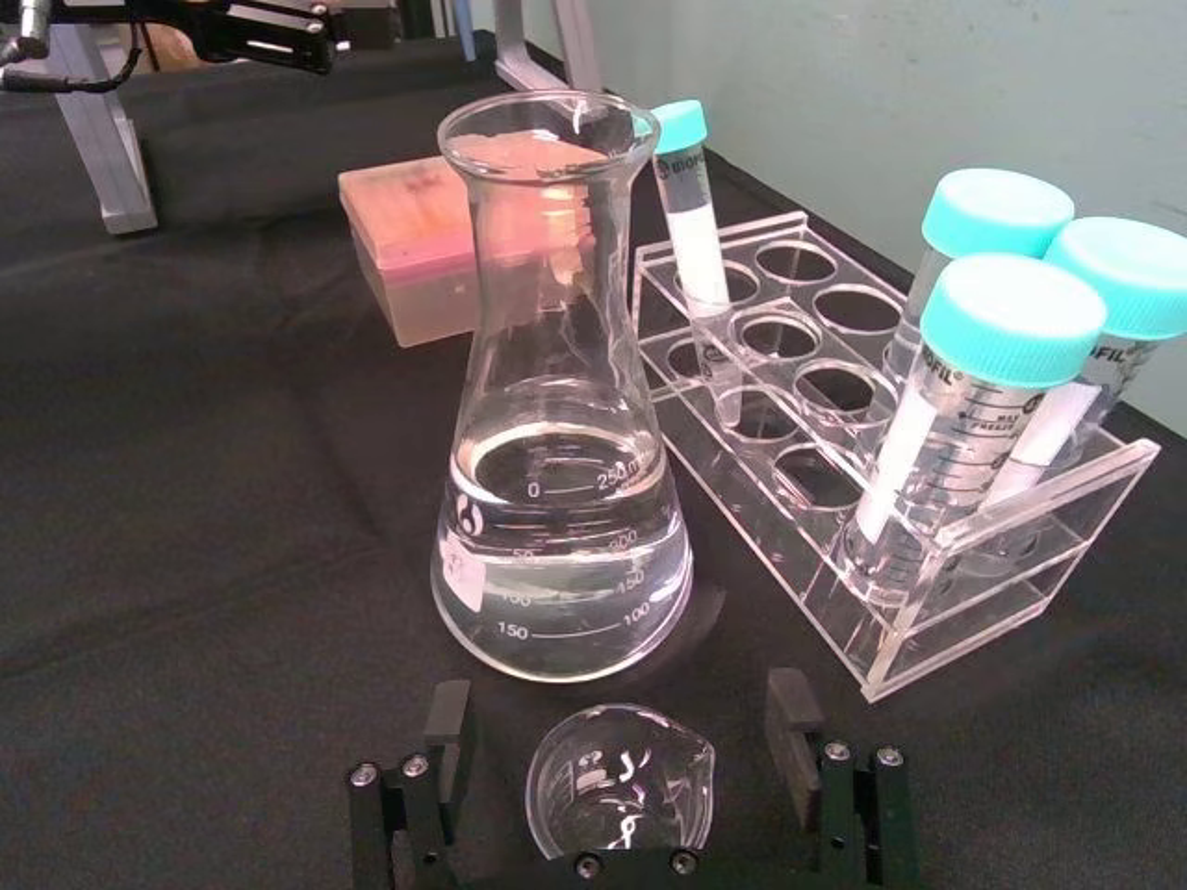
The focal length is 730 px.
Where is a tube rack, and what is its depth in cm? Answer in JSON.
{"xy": [872, 466], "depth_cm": 20.1}
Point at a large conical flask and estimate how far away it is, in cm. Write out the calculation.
Location: (559, 466)
Opposite edges: (562, 89), (562, 683)
Size in pixels = 683 − 89 = 594 px
True size ≈ 15.9 cm
Distance from the camera = focal length × true size / size in pixels = 730 × 15.9 / 594 = 19.5 cm
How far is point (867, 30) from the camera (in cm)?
69.2
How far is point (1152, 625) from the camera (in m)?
0.239
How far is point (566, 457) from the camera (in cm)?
18.3
